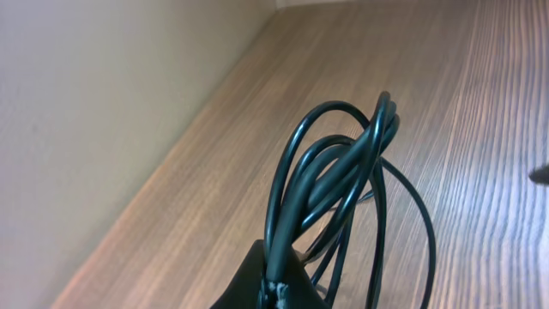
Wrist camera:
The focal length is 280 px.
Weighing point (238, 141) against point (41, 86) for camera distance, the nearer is point (41, 86).
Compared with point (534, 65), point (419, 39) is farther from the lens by 12 cm.
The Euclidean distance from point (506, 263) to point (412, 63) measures 37 cm.
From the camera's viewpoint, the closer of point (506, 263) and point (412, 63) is point (506, 263).
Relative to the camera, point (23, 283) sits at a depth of 44 cm.
